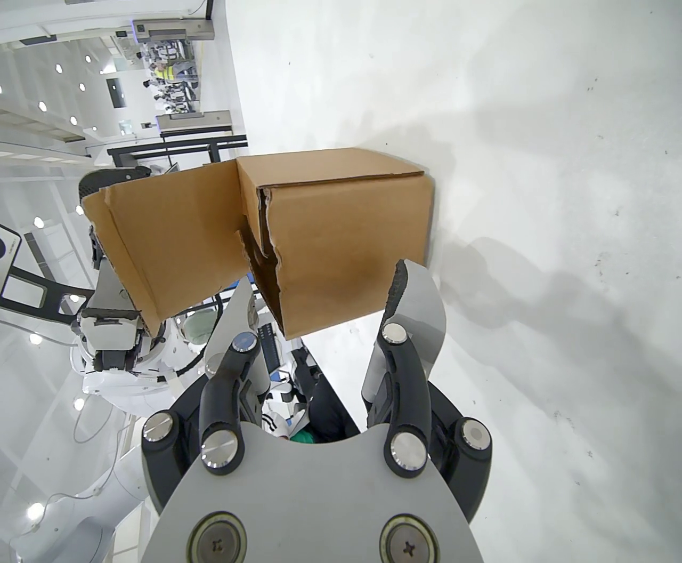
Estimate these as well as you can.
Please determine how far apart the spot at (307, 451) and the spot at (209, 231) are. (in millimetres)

129 millimetres

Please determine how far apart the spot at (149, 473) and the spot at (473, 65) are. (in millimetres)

171 millimetres

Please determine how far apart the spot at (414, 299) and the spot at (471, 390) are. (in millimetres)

88 millimetres

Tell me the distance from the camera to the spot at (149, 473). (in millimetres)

60 millimetres

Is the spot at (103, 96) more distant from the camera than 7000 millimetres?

no

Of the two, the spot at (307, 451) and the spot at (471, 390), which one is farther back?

the spot at (471, 390)

